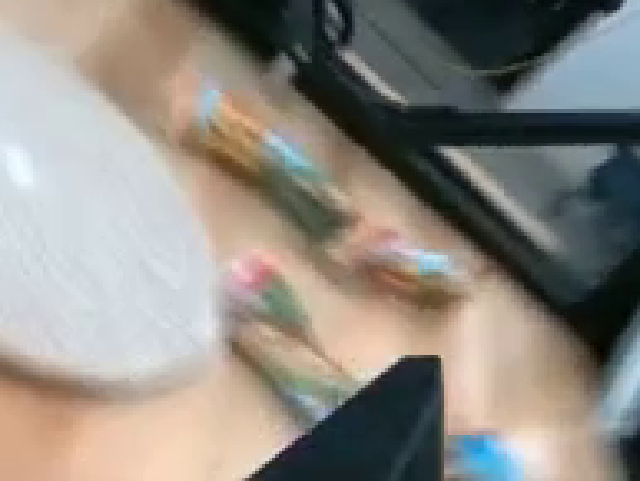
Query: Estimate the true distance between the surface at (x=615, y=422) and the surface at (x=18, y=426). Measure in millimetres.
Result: The distance is about 496 mm.
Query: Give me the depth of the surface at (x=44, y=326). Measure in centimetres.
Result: 36.7 cm, roughly.
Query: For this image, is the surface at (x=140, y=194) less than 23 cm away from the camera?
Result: No.
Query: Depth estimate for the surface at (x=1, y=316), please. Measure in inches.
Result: Roughly 14.0 in.
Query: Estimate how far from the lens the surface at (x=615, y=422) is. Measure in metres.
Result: About 0.731 m from the camera.
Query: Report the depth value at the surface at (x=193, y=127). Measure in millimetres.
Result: 554 mm, roughly.
